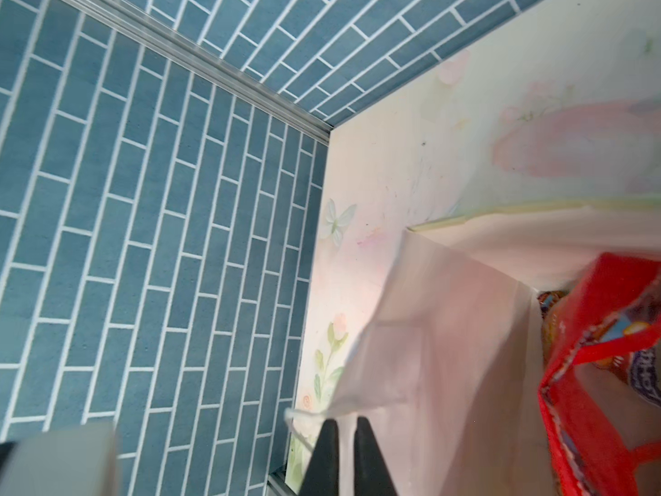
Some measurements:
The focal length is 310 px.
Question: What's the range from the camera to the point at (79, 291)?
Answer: 45.3 centimetres

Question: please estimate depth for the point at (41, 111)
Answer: 44.5 centimetres

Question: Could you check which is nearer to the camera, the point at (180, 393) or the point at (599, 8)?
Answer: The point at (599, 8)

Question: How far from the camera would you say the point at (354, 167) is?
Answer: 63.1 centimetres

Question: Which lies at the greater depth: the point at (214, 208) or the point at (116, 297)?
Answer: The point at (214, 208)

